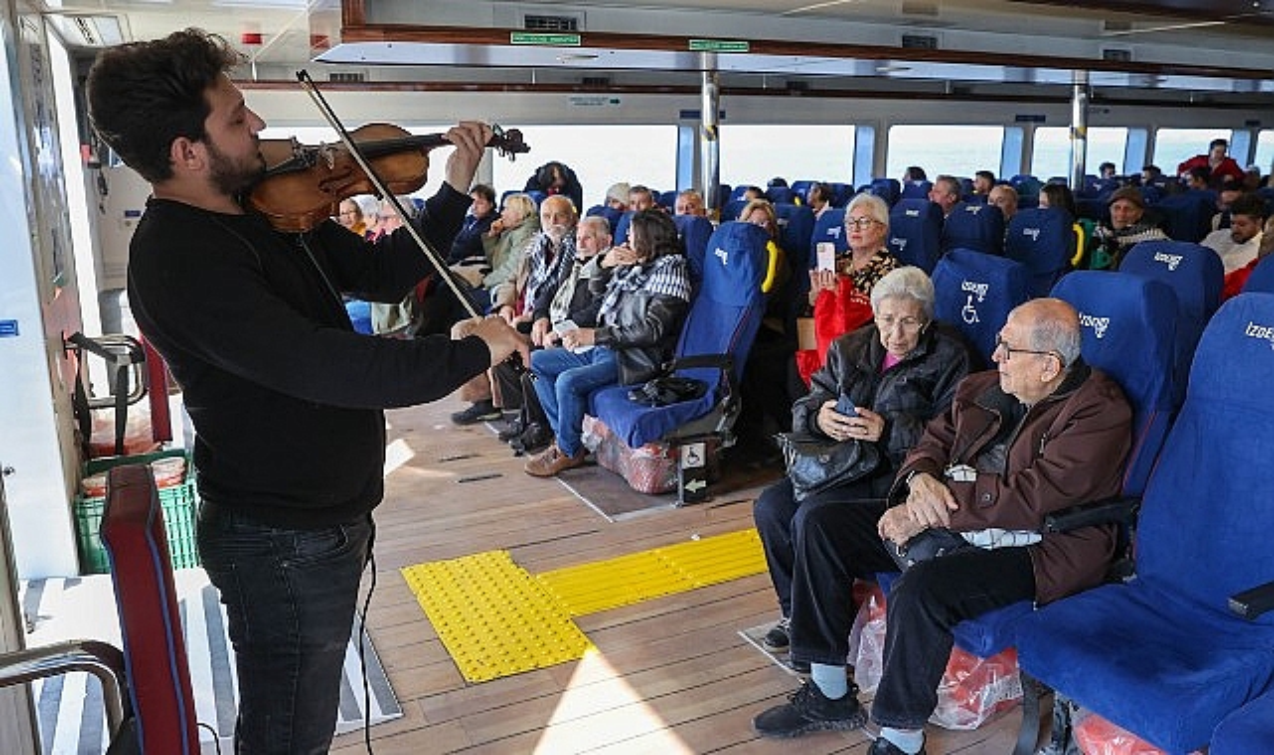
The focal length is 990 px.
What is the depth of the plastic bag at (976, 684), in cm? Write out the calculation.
Edges: (937, 691), (1022, 691)
Physical size ≈ 22.3 cm
Size in the image = 1022 − 937 = 85 px
Distance = focal length × physical size / size in the image = 990 × 22.3 / 85 = 259.7 cm
